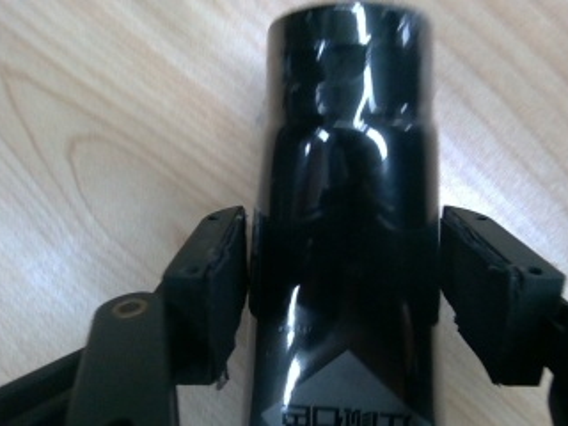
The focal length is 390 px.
Input: Does the glossy black tube near (343, 220) or the spot at pixel (94, 86) sit farther from the camera? Return JSON.
Output: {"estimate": "spot at pixel (94, 86)"}
Input: How much more distant than the spot at pixel (260, 398) is the spot at pixel (126, 78) in centimeters? Round it. Return JSON.
Output: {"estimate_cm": 4}
Input: What is the depth value of the spot at pixel (137, 189) in centimeters? Round it. Return JSON.
Output: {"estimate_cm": 11}
Input: How distant is the spot at pixel (410, 306) from the glossy black tube near (343, 220) in centimeters? Round it. Return JSON.
Output: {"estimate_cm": 2}
